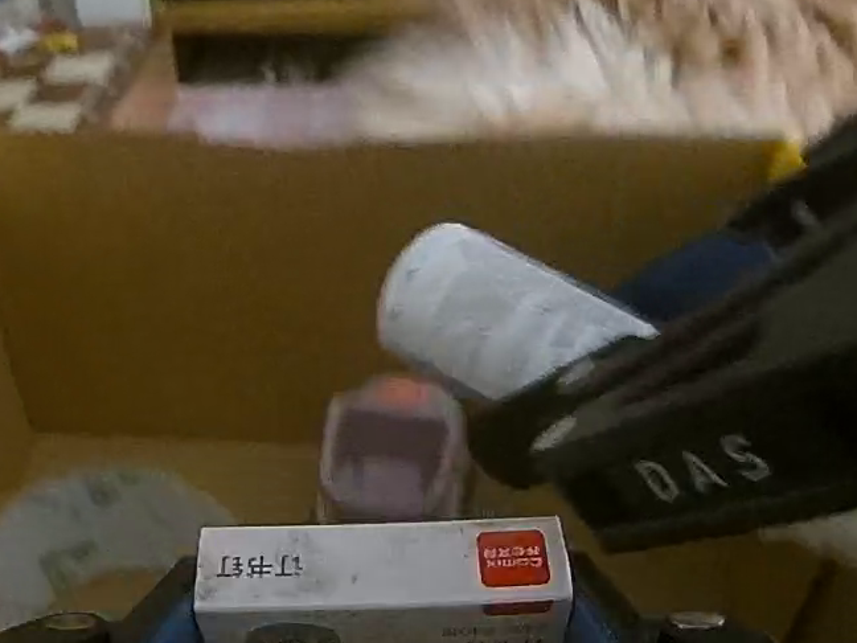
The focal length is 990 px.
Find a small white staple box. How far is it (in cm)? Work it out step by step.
Location: (302, 610)
Opposite edges: (198, 618), (570, 604)
Apparent size = sqrt((570 - 198)**2 + (618 - 604)**2) = 372 px
True size ~ 4.5 cm
Depth = focal length * true size / apparent size = 990 * 4.5 / 372 = 12.0 cm
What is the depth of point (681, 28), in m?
0.387
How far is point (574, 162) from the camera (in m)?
0.254
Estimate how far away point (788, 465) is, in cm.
10.0
